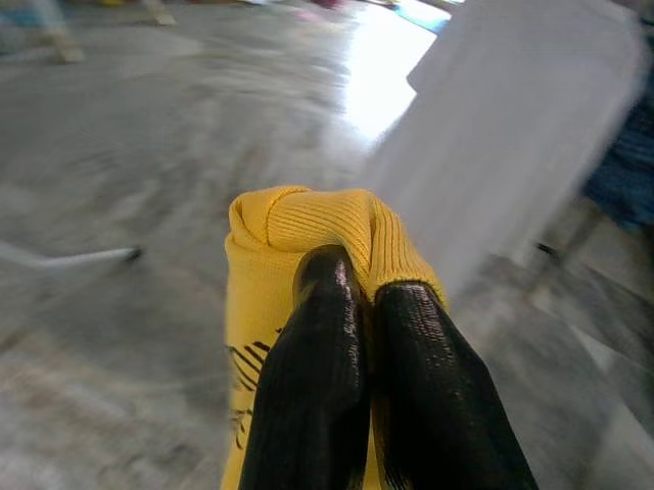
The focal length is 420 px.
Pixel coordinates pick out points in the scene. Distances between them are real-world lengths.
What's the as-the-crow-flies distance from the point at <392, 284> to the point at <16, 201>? 1204 mm
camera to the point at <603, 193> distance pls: Roughly 825 mm from the viewpoint.
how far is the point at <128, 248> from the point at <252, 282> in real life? Looks like 929 mm.
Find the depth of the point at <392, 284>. It's about 74 mm away.
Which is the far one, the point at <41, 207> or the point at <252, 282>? Probably the point at <41, 207>.
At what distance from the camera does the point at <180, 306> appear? It's roughly 920 mm from the lens.
